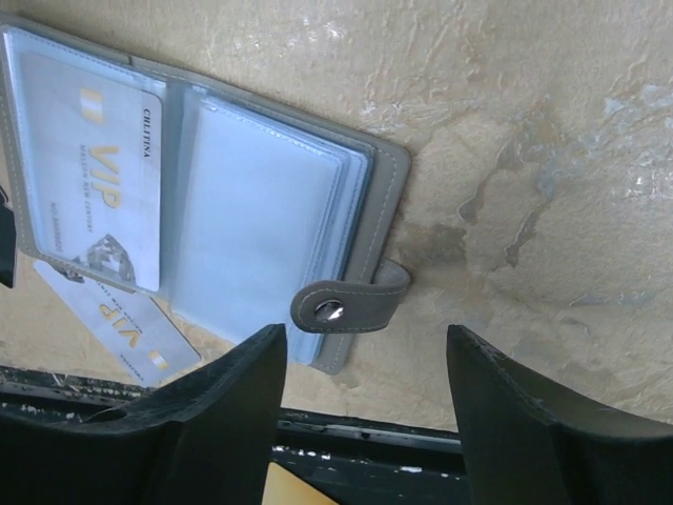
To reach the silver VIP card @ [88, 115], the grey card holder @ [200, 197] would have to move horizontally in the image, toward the left.
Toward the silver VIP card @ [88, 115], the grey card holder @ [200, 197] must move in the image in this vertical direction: up.
